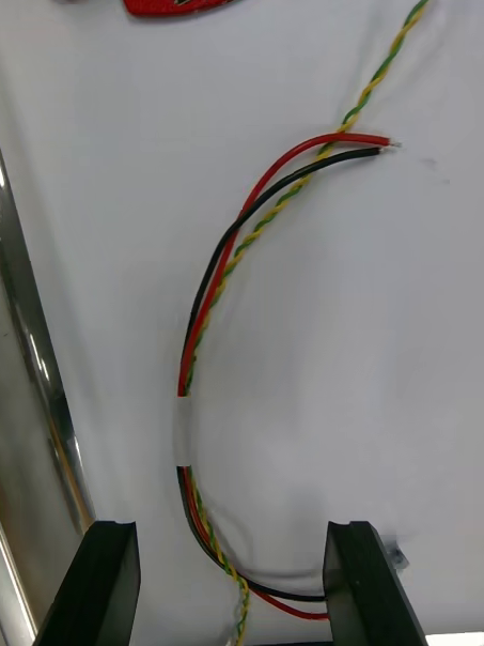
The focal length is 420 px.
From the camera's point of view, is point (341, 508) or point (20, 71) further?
point (341, 508)

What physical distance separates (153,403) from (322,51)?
4.24 inches

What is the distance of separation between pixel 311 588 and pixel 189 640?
0.165ft

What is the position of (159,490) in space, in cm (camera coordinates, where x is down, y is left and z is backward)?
(5.5, 2.7, -13.8)

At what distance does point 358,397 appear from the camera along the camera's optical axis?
12.7 centimetres

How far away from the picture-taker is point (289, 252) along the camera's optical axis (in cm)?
11.8

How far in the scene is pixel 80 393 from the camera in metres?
0.131

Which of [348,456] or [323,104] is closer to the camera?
[323,104]

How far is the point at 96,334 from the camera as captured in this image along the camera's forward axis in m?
0.126

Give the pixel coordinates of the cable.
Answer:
(187, 358)

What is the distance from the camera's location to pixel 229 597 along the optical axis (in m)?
0.146

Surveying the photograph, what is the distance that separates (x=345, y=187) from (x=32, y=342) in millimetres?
100

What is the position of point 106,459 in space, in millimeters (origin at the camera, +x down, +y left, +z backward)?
(45, 44, -136)

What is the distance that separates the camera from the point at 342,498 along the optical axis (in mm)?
135

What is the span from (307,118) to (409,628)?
113 mm

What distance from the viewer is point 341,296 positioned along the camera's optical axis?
0.396 ft

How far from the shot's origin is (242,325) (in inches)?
4.88
